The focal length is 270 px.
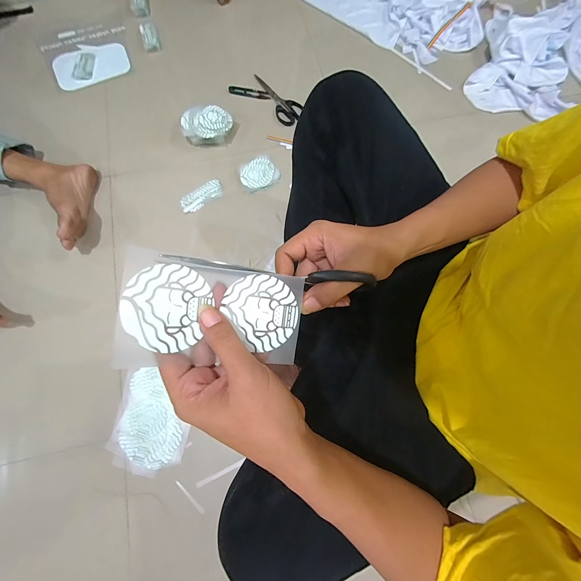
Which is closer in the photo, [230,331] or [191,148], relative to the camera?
[230,331]

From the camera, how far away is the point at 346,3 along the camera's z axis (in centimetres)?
84.9

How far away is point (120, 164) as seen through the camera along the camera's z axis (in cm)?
68.9

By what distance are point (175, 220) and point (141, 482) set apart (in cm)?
53.4

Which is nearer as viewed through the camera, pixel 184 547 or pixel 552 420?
pixel 552 420

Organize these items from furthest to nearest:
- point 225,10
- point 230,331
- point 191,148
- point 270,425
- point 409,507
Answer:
point 225,10 > point 191,148 > point 409,507 > point 230,331 > point 270,425

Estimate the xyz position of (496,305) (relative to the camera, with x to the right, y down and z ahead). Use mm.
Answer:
(226, 18, 302)

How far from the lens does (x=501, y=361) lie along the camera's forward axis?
0.28 m

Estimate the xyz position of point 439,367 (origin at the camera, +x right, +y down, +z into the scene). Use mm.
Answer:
(190, 99, 349)

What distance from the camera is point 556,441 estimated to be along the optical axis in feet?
0.67

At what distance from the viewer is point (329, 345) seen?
0.47 meters

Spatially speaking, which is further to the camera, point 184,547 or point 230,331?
point 184,547

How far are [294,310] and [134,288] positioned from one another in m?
0.13

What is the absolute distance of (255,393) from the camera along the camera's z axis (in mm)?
198

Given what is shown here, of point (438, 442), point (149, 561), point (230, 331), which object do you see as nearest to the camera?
point (230, 331)

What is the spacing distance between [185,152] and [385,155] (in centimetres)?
51.3

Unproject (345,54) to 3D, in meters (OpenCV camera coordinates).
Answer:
(0.163, -0.699, 0.830)

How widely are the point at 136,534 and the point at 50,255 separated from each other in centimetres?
58.3

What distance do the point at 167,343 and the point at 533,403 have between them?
30.6 cm

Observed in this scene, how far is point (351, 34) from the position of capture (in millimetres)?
820

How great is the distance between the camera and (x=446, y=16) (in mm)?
813

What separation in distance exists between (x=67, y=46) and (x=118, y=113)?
0.27 meters

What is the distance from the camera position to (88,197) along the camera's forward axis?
620mm
